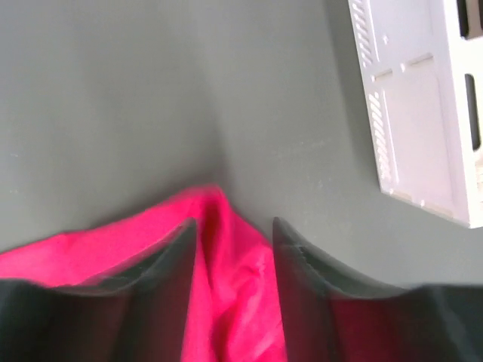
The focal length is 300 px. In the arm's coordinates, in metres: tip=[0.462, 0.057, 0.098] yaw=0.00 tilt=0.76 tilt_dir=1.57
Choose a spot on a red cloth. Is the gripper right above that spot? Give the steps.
Red cloth: at (234, 323)
Spot straight below the gripper: (235, 197)
Error right in the image ≈ 0.000 m
Error up in the image ≈ -0.092 m
Image right, in the arm's axes = (cos(yaw), sin(yaw)) = (cos(0.00), sin(0.00)) = (1.000, 0.000)
Image up, in the arm's axes = (-sin(yaw), cos(yaw)) = (0.000, 1.000)
Move = error right · image right + error up · image up = 0.000 · (1.000, 0.000) + (-0.092) · (0.000, 1.000) = (0.000, -0.092) m
Goal = tip + move = (0.462, 0.057) + (0.000, -0.092) = (0.462, -0.035) m
Distance to move = √(0.000² + (-0.092)²) = 0.092 m
Lined up (within 0.02 m)? 0.092 ≥ 0.02, so no
